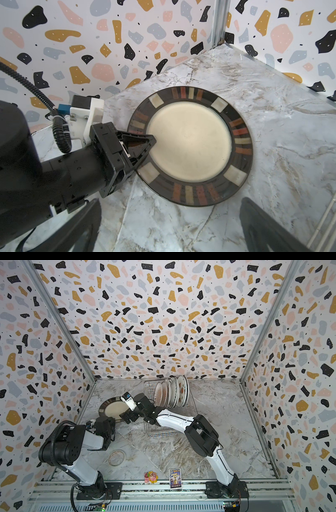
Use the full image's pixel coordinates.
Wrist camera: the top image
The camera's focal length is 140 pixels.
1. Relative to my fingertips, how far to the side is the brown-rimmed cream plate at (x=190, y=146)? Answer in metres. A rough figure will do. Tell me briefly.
Looks like 0.04 meters right.
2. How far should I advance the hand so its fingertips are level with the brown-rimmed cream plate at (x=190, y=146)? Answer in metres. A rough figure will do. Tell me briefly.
Looks like 0.16 meters.
